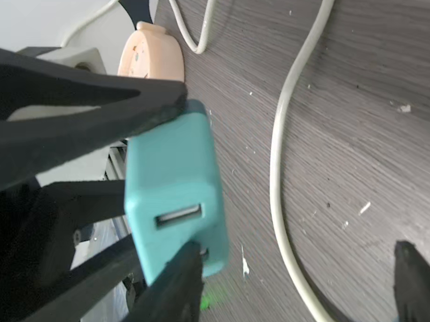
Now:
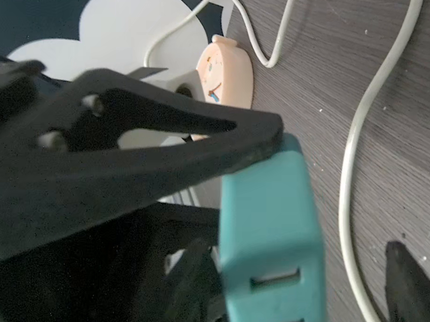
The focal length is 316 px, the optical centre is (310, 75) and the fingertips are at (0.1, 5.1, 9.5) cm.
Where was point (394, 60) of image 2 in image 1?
[315, 38]
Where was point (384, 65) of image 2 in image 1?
[306, 44]
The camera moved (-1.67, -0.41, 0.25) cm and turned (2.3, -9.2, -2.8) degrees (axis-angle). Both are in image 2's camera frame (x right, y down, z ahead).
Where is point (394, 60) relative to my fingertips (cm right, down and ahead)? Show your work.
Match in image 1: (315, 38)
Lens distortion: small
With the camera's turn undone = (315, 38) rotated by (-2.3, 9.2, 2.8) degrees = (368, 52)
Shift in x = 368 - 394 = -26 px
Pixels from centre = 368 - 310 = 58 px
Depth = (focal length * move right - pixels from centre * move ahead) / shift = (316 * (-1.67) - 58 * 0.25) / (-26) = (-527.72 - 14.5) / (-26) = -542.22 / (-26) = 20.9 cm
Right of the camera = (x - centre x) * depth / focal length = (394 - 310) * 20.9 / 316 = 5.6 cm
Down from the camera = (y - centre y) * depth / focal length = (60 - 75) * 20.9 / 316 = -1.0 cm
Offset = (right, down, depth) - fingertips = (5.6, -1.0, 20.9) - (0.1, 5.1, 9.5) = (5.5, -6.1, 11.4) cm
Is that point where the fingertips would close? no
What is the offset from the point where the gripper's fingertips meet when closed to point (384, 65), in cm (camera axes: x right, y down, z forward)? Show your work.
Match in image 1: (306, 44)
Lens distortion: small
With the camera's turn undone = (306, 44) rotated by (-2.3, 9.2, 2.8) degrees = (358, 58)
Shift in x = 358 - 384 = -26 px
Pixels from centre = 358 - 310 = 48 px
Depth = (focal length * move right - pixels from centre * move ahead) / shift = (316 * (-1.67) - 48 * 0.25) / (-26) = (-527.72 - 12) / (-26) = -539.72 / (-26) = 20.8 cm
Right of the camera = (x - centre x) * depth / focal length = (384 - 310) * 20.8 / 316 = 4.9 cm
Down from the camera = (y - centre y) * depth / focal length = (65 - 75) * 20.8 / 316 = -0.7 cm
Offset = (right, down, depth) - fingertips = (4.9, -0.7, 20.8) - (0.1, 5.1, 9.5) = (4.8, -5.8, 11.3) cm
Is that point where the fingertips would close? no
